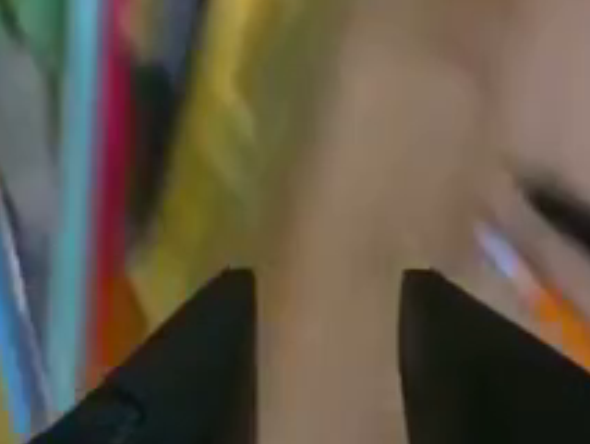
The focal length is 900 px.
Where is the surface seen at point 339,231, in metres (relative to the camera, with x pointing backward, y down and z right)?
(-0.229, 0.002, 0.011)

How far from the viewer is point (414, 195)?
0.229 metres

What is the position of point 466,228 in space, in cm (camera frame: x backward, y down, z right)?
(-22.8, 0.1, 4.3)

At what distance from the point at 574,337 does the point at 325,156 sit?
0.076 metres

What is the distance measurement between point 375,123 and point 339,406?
0.235ft

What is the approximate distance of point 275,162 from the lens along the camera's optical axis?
0.230 m

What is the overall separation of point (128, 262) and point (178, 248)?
0.013 meters

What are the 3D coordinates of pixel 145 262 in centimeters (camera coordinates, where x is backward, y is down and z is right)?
(-21.8, 1.0, -3.7)

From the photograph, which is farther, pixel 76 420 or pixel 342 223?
pixel 342 223

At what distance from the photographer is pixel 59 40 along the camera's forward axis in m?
0.219

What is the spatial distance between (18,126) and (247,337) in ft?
0.503

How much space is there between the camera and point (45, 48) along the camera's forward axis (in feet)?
0.721

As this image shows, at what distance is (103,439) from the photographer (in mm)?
66

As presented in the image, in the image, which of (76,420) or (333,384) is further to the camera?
(333,384)

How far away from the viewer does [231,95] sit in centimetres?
21.6

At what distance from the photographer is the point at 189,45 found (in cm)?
21.8

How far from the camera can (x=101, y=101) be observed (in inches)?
8.53

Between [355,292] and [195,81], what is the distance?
0.217ft

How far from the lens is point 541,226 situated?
0.228 m

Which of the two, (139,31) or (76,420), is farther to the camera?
(139,31)

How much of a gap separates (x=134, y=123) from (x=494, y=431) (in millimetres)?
158
